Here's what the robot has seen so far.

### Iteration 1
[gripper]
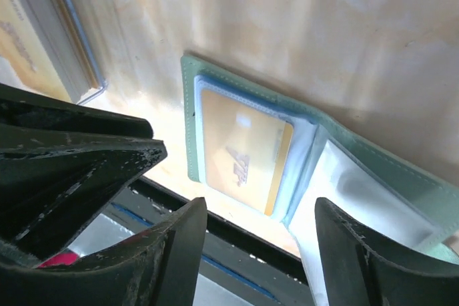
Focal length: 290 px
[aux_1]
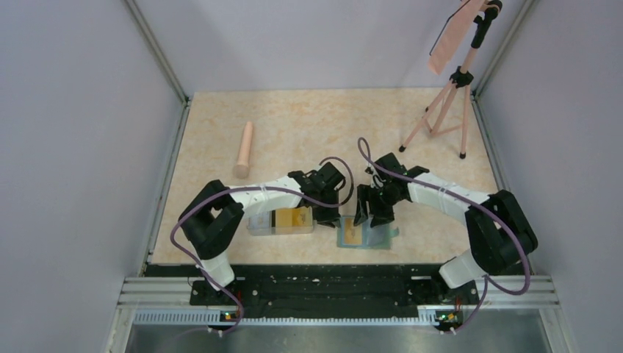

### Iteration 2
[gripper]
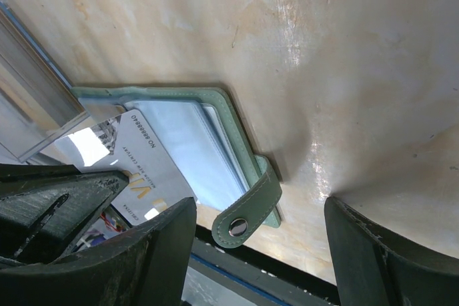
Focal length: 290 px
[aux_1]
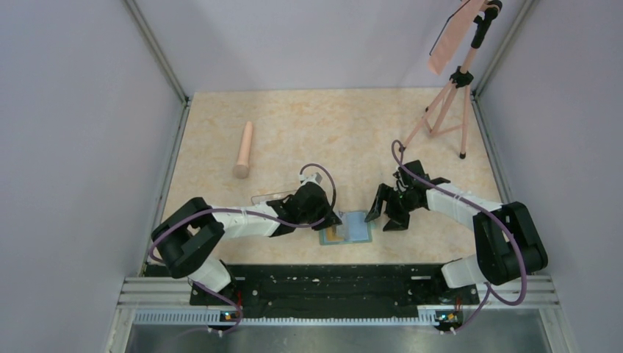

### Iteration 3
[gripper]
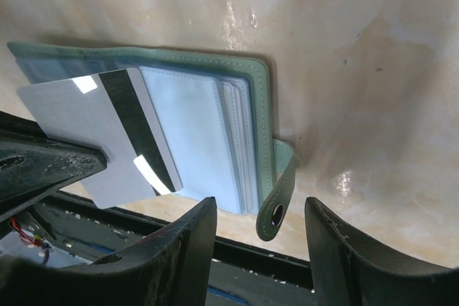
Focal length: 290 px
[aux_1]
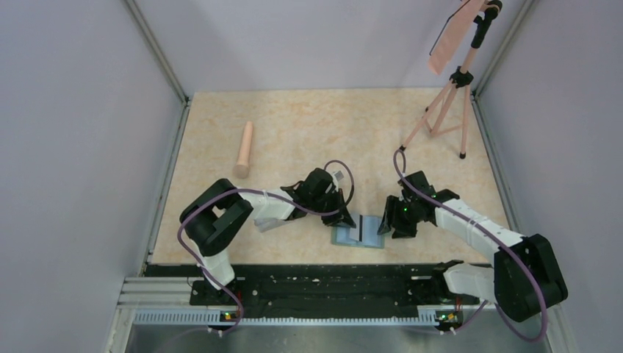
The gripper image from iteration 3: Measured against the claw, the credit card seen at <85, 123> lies left.
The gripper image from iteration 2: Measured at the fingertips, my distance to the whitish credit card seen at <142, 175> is ten centimetres.
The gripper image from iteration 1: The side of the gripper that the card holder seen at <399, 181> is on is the right.
